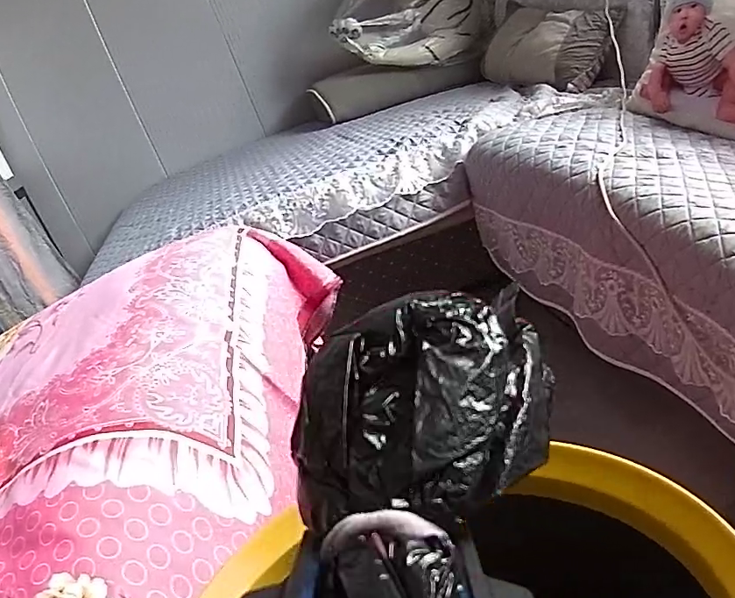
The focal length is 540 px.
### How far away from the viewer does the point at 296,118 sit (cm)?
198.5 cm.

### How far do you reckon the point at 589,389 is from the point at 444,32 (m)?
Just about 1.375 m.

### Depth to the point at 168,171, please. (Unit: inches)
Roughly 75.7 in.

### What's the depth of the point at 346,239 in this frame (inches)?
Roughly 44.8 in.

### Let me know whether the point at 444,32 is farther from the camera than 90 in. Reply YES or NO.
NO

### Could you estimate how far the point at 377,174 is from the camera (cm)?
About 113.8 cm.

